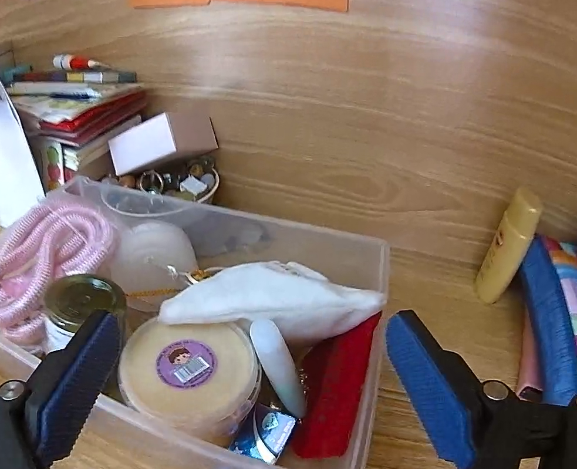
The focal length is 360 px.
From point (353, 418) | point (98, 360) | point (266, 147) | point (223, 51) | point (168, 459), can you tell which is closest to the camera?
point (98, 360)

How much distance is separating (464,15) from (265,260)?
0.245 meters

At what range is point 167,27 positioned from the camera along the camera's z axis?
0.942ft

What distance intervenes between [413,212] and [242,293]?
8.28 inches

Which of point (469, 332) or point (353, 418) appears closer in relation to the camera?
point (353, 418)

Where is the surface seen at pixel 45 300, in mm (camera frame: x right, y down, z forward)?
(-111, 32, 138)

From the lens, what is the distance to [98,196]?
27.3cm

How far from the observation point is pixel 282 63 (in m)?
0.283

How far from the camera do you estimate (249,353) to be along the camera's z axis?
16.6 cm

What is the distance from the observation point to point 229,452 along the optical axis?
0.119m

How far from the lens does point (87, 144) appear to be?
271mm

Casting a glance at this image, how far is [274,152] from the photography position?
1.086 ft

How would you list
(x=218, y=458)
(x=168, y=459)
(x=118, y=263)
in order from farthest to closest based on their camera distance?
(x=118, y=263) > (x=168, y=459) > (x=218, y=458)

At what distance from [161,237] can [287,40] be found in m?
0.188

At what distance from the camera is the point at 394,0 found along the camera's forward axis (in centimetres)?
22.9

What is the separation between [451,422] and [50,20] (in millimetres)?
488

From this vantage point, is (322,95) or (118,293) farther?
(322,95)

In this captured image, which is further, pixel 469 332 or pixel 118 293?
pixel 469 332

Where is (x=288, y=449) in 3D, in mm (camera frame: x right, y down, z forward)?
(3, 126, 186)

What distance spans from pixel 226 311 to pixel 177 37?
26.3 centimetres

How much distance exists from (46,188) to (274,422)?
28.4cm

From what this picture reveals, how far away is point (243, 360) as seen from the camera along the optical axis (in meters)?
0.163

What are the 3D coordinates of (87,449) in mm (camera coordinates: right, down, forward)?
(-116, 133, 166)
